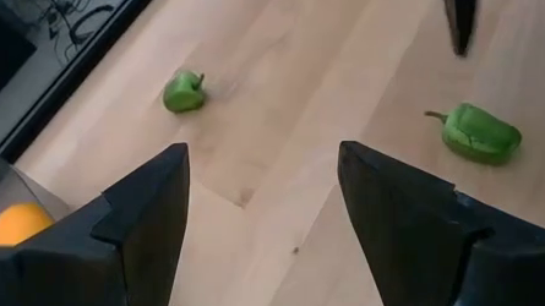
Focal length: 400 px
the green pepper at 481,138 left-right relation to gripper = Right
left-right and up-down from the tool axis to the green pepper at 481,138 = Right by 129 mm; down by 39 mm
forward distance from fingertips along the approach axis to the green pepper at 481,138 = 97 mm
